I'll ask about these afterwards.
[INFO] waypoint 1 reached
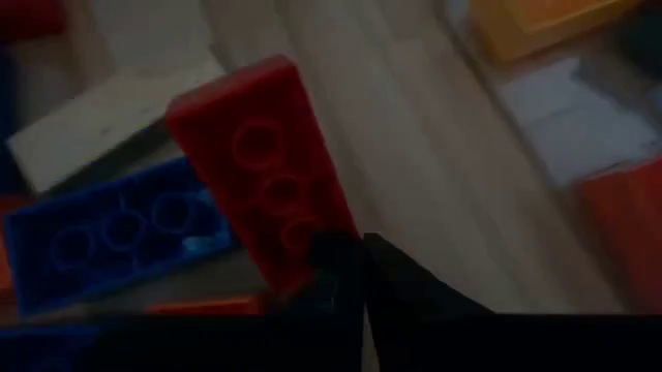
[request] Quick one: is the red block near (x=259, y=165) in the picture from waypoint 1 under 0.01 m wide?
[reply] no
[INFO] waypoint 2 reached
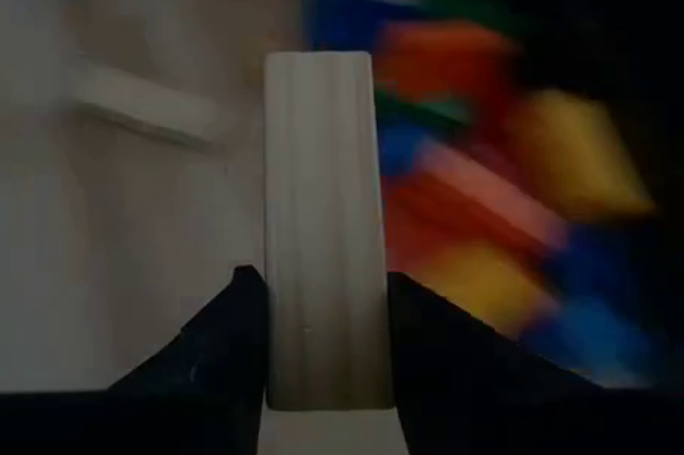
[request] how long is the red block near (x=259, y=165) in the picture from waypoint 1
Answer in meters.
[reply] It measures roughly 0.050 m.
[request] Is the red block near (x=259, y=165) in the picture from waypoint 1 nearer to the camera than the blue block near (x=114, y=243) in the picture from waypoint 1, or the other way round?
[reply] The red block, by the look of it.
